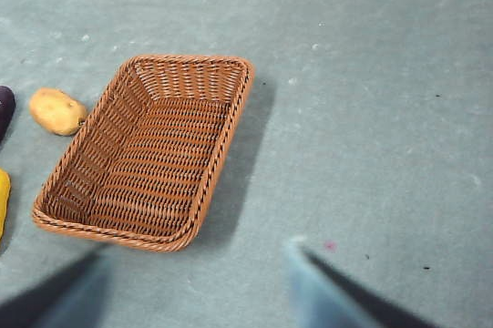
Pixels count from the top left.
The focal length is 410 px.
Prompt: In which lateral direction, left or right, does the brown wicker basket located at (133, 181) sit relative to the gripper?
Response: left

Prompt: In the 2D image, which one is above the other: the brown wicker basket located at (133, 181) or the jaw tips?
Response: the brown wicker basket located at (133, 181)

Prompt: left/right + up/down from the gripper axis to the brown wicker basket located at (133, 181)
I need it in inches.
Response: left 3.6, down 4.8

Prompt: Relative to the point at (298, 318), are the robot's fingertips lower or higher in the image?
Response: higher

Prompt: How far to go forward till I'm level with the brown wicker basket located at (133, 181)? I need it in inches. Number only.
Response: 13.9

